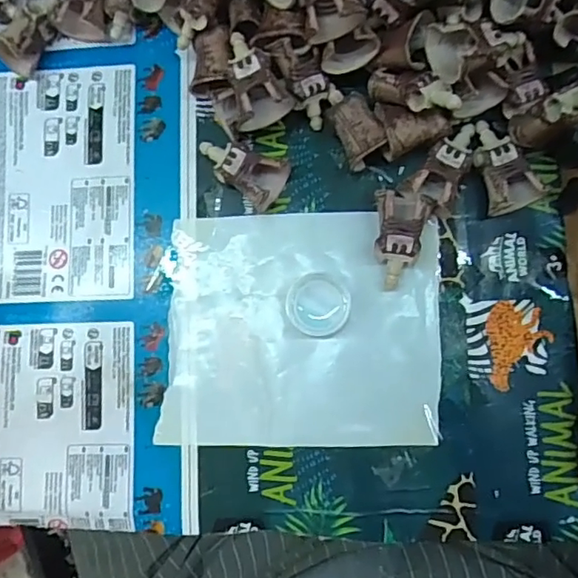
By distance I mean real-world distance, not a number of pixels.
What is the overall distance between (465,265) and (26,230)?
0.799 feet

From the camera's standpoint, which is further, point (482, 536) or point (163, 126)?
point (163, 126)

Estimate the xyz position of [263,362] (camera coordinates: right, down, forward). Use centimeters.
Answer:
(-1.4, 3.8, 29.8)

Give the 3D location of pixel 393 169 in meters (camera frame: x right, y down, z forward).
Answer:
(0.056, -0.064, 0.307)

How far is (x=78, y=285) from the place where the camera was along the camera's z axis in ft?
1.034

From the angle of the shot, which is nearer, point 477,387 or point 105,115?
point 477,387

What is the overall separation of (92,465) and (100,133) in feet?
0.604

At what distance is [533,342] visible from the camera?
0.953 ft

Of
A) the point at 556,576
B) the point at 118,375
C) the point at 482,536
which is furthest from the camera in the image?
the point at 556,576

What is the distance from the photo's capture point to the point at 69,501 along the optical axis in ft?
1.000

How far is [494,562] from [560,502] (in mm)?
81

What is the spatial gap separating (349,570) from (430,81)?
0.278 meters

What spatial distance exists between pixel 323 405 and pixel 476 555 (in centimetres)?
15.0

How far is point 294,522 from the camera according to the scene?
11.51 inches

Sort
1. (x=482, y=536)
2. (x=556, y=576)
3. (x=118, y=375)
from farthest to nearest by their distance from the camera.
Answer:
1. (x=556, y=576)
2. (x=118, y=375)
3. (x=482, y=536)

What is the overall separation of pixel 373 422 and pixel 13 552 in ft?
3.180

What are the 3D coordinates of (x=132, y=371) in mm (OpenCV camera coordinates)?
(-85, 45, 310)

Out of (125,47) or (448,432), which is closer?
(448,432)

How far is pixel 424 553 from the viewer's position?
34.3 cm

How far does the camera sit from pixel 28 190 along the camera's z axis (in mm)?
325

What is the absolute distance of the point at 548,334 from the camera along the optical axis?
0.952ft

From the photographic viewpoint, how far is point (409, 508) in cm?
28.5

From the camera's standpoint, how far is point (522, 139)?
11.11 inches
